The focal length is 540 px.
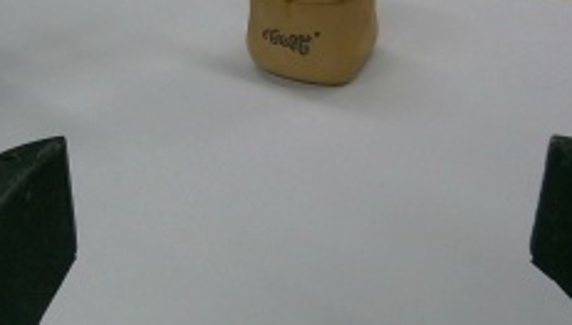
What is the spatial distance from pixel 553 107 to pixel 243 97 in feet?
0.583

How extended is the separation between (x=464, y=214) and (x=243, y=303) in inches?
4.30

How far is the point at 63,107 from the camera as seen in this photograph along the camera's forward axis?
347 millimetres

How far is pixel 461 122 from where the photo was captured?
0.991ft

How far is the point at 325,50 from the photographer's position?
316 millimetres

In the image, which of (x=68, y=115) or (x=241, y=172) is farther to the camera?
(x=68, y=115)

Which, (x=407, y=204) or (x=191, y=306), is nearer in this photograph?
(x=191, y=306)

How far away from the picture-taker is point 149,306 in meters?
0.233

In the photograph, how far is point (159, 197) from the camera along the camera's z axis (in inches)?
11.03

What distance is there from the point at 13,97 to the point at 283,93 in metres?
0.189

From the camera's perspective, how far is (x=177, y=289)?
0.238 m

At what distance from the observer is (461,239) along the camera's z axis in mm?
245

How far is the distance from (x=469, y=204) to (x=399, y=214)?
0.108 ft

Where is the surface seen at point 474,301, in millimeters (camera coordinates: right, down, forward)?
(75, 55, 223)

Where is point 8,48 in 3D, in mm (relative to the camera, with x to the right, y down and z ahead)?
(-224, -92, 416)

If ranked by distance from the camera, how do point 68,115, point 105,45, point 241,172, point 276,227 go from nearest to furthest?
point 276,227 → point 241,172 → point 68,115 → point 105,45

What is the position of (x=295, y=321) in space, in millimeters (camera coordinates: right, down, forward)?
(4, 64, 223)

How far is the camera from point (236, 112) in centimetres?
32.7

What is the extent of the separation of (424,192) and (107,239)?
0.156 m

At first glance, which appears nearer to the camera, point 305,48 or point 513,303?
point 513,303

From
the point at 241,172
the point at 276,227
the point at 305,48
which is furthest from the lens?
the point at 305,48

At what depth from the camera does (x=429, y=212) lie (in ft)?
0.848

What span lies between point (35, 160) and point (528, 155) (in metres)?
0.256
